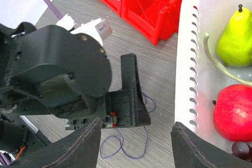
**Question:** What's the forward offset of the red apple located at (x=242, y=111) from the fingertips along the tool axis? Use inches. Roughly is fine. Tell me briefly.
**Answer:** 3 inches more.

**Question:** By how much should the gripper move forward to bring its tips level with the pear located at (x=239, y=36)? Use inches. Roughly is fine. Tell me briefly.
**Answer:** Looks like 7 inches.

**Question:** How far must I translate sideways so my jaws align with the red apple located at (x=242, y=111)? Use inches. Roughly is fine. Tell me briefly.
**Answer:** 5 inches right, roughly.

**Question:** Along the approach direction, how far is the white basket located at (x=187, y=78) past the fingertips? Use inches. Roughly is fine. Tell me briefly.
**Answer:** 3 inches forward.

**Question:** What's the left-right separation from the fingertips to the pear located at (x=239, y=36)? Use inches. Roughly is fine. Tell me briefly.
**Answer:** Roughly 5 inches right.

**Question:** Determine the left-right offset of the white basket located at (x=187, y=78) from the fingertips. Use inches. Roughly is fine. Tell me briefly.
**Answer:** Probably 2 inches right.

